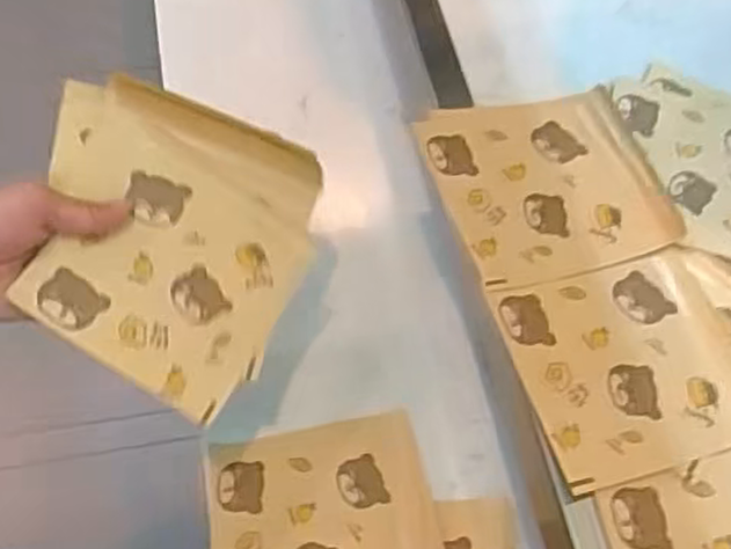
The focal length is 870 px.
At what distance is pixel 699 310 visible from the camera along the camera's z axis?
21.50 inches

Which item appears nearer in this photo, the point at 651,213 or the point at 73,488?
the point at 651,213

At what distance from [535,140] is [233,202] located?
219 mm

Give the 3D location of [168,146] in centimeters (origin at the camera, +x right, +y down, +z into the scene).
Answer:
(-12.4, -8.1, 54.9)

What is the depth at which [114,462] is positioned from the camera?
1.428 m

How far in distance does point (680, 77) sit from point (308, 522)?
1.415 ft

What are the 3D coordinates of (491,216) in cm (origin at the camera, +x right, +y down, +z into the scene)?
(8.3, -3.9, 56.8)

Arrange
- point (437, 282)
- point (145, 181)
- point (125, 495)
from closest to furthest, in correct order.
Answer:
1. point (145, 181)
2. point (437, 282)
3. point (125, 495)

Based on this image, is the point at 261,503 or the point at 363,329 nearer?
the point at 261,503

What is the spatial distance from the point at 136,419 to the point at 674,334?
1095mm

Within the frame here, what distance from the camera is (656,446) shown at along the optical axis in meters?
0.491

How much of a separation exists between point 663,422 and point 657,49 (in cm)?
33.6

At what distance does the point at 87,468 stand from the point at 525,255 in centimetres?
108.5

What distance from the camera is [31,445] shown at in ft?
4.739

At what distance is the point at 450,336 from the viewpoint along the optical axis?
65.5 cm

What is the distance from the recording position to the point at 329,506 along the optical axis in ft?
1.928

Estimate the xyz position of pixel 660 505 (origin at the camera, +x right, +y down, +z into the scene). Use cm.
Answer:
(16.3, 12.8, 47.5)

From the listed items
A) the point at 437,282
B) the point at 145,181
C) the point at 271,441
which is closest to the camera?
the point at 145,181

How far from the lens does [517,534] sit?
1.917ft

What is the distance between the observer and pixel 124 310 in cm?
52.6

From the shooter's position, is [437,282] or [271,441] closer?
[271,441]

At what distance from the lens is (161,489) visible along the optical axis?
1389 millimetres

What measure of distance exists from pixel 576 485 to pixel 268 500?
0.725ft
